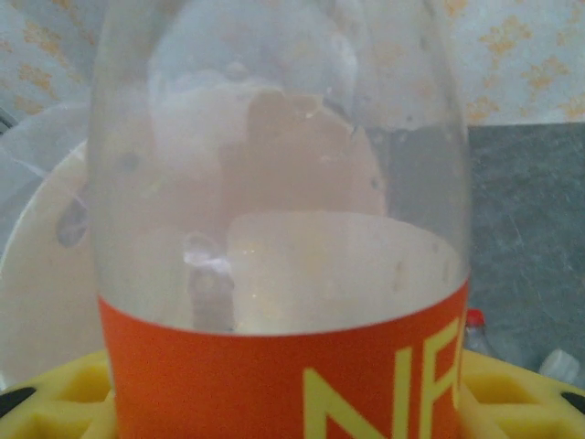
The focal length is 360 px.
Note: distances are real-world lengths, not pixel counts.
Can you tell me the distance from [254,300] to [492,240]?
1.709ft

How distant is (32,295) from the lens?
9.87 inches

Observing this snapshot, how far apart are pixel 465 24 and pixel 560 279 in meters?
0.345

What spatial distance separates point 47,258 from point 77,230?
1.28 inches

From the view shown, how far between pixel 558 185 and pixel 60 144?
61.3cm

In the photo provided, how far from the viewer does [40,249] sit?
267mm

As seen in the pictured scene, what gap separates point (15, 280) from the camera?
0.245 m

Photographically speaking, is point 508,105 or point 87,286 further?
point 508,105

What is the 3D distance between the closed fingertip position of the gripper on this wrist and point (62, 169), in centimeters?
26.8

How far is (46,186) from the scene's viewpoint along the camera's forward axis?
0.269m

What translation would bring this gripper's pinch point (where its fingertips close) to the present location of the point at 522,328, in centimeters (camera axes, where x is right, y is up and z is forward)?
(27.6, -10.2, 33.9)

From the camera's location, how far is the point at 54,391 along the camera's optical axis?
62 millimetres

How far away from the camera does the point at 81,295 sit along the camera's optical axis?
0.948 ft

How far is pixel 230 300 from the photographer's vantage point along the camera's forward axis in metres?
0.050

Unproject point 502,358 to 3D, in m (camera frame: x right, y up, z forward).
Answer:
(0.245, -0.168, 0.421)

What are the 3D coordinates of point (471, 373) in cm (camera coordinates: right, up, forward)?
(3.4, -3.1, 6.9)

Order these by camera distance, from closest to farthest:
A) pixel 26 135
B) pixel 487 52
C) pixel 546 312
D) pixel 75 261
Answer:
1. pixel 26 135
2. pixel 75 261
3. pixel 546 312
4. pixel 487 52

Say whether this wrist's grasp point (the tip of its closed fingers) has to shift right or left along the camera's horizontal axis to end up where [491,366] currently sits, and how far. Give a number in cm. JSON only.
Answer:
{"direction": "right", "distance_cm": 3.9}

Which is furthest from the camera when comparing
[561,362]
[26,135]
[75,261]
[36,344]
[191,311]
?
[561,362]

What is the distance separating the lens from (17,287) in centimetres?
24.4

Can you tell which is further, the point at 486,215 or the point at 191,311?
the point at 486,215

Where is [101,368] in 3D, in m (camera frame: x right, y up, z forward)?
(-0.038, -0.030, 0.069)

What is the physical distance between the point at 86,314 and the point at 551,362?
1.507 ft

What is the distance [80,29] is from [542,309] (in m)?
0.724

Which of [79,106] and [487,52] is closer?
[79,106]

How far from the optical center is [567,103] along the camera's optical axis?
0.533 m

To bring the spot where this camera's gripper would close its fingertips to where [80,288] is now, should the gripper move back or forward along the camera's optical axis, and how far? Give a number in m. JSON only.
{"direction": "forward", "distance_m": 0.197}
